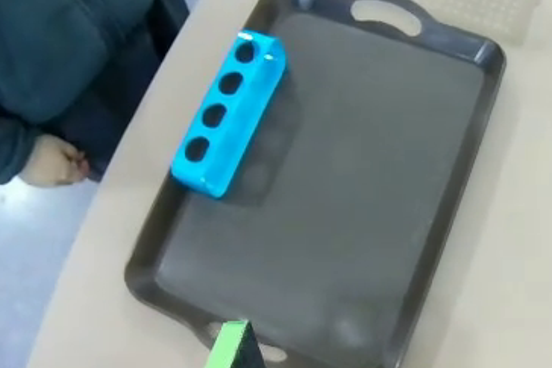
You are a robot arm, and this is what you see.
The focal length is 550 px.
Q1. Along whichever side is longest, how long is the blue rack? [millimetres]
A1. 172 millimeters.

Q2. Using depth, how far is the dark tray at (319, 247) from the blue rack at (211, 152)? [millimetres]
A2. 140 millimeters.

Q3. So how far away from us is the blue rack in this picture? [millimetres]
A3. 514 millimeters.

